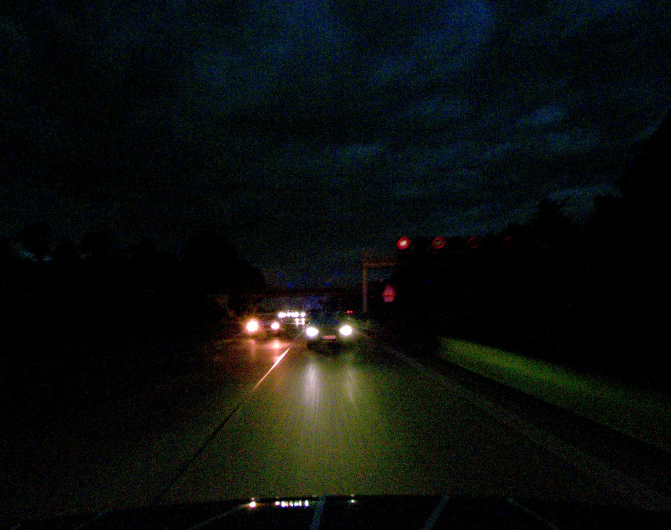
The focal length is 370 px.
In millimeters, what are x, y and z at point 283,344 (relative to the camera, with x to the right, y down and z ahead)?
(-2500, 3823, 17390)

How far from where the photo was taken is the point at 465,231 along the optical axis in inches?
1613

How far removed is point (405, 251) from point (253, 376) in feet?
106

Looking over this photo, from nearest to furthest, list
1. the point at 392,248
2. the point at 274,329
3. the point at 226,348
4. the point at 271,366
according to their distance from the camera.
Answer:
the point at 271,366 < the point at 226,348 < the point at 274,329 < the point at 392,248

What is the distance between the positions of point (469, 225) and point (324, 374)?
3506cm

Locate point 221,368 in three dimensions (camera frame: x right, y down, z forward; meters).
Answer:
(-3.42, 3.06, 10.58)

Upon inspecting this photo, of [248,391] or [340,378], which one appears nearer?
[248,391]

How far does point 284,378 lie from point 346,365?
216 cm

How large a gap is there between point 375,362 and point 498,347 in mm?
4007

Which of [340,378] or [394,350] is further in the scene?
[394,350]

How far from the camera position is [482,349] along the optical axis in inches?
322

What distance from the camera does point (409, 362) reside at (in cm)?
1060

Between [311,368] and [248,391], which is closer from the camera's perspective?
[248,391]

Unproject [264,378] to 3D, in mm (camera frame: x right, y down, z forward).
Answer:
(-1767, 2814, 8867)

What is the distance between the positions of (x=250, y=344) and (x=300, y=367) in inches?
334

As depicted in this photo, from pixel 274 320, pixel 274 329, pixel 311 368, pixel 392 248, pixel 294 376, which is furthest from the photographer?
pixel 392 248

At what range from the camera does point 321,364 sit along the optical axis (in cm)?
1060

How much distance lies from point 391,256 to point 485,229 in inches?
403

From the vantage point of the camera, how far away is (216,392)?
737cm

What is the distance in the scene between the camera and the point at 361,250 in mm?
41460

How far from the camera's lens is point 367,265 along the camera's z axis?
4049cm

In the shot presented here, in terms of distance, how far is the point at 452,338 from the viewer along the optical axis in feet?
33.1

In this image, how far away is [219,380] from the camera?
8.62 metres
